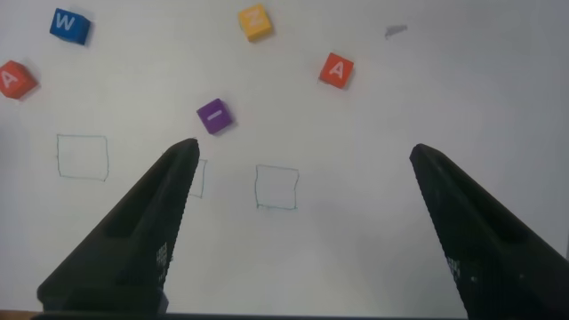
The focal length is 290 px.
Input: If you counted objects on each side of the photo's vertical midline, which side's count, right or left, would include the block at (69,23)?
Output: Left
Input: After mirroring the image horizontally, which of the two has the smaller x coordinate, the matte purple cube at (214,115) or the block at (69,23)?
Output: The matte purple cube
